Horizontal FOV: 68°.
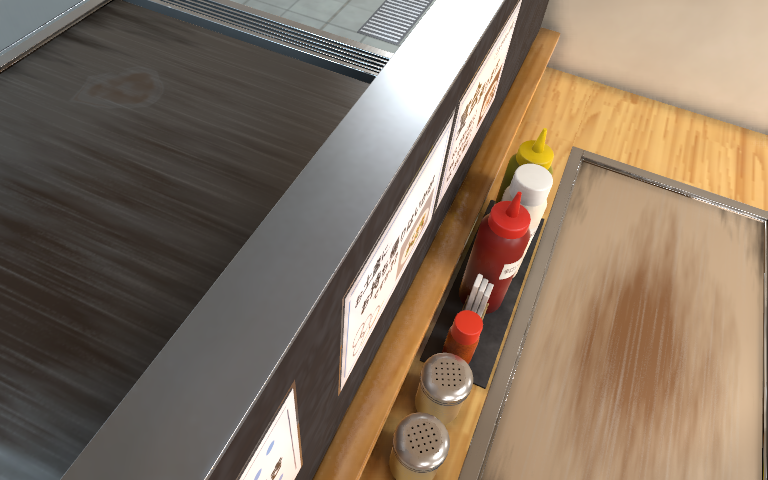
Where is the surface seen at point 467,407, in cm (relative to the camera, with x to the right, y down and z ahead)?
(10.7, 21.5, 73.7)

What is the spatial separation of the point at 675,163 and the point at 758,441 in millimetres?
521

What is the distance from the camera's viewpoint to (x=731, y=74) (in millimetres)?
1096

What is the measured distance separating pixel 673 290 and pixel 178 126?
791 mm

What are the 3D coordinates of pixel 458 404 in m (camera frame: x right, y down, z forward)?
(0.088, 0.195, 0.680)

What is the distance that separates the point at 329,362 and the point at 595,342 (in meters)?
0.502

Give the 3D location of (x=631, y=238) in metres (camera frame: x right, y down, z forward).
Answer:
(0.410, -0.002, 0.951)

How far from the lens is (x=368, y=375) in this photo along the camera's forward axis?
664 mm

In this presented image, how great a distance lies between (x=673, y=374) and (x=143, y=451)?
2.408 ft

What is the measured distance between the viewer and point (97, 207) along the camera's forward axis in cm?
73.5

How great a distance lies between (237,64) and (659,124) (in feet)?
2.673

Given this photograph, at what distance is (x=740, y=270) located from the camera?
926mm

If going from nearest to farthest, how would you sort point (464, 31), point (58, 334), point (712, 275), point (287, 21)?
point (464, 31)
point (58, 334)
point (712, 275)
point (287, 21)

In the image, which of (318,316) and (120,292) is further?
(120,292)

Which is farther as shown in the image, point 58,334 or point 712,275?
point 712,275

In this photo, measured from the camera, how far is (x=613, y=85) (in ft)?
3.959

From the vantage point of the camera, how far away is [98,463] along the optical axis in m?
0.284

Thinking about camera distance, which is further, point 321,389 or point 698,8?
point 698,8

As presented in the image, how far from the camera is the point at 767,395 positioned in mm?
783

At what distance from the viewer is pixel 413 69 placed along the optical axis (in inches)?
20.19

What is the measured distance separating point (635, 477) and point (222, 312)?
597 millimetres

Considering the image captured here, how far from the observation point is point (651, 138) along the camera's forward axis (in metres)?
1.110

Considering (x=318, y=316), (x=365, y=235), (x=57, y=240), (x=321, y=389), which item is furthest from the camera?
(x=57, y=240)
